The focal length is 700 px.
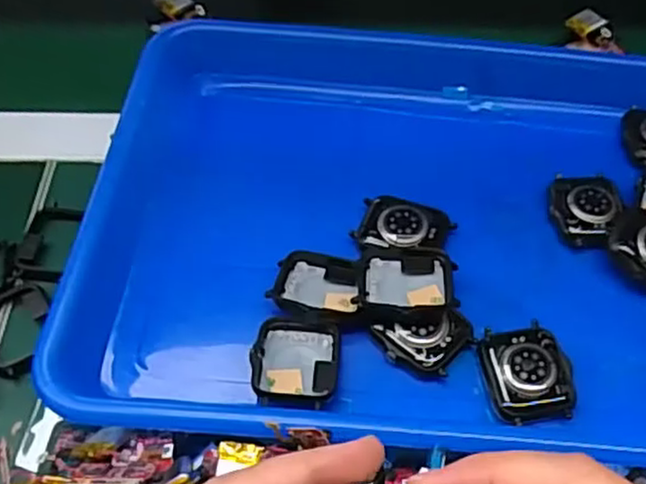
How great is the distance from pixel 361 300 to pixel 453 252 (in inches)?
2.62

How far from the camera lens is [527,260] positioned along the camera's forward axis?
1.136ft

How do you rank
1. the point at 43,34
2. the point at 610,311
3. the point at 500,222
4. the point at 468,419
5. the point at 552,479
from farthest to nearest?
1. the point at 43,34
2. the point at 500,222
3. the point at 610,311
4. the point at 468,419
5. the point at 552,479

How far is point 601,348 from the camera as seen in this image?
1.029ft

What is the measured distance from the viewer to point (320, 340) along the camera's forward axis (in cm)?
31.6

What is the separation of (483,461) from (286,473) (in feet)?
0.183

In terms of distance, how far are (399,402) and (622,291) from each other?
126mm

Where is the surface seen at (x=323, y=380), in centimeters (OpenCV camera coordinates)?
(0.1, 6.1, 30.2)

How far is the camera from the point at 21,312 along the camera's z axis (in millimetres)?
351

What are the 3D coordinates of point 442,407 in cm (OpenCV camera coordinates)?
(5.2, 7.2, 29.6)

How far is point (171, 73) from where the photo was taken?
395mm

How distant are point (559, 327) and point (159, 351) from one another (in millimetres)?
185

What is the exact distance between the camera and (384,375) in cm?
30.4

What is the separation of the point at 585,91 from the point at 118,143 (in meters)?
0.262

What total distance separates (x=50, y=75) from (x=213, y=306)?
68.9 cm

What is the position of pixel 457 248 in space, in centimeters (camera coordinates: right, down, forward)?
(6.8, 0.4, 35.3)

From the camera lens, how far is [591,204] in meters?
0.349

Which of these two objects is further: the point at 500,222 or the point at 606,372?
the point at 500,222

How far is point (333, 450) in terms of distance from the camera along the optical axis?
0.201m

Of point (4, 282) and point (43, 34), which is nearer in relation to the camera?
point (4, 282)

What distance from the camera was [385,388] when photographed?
11.81 inches

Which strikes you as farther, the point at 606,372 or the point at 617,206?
the point at 617,206

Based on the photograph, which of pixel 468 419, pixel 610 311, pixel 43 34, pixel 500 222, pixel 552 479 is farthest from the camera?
pixel 43 34
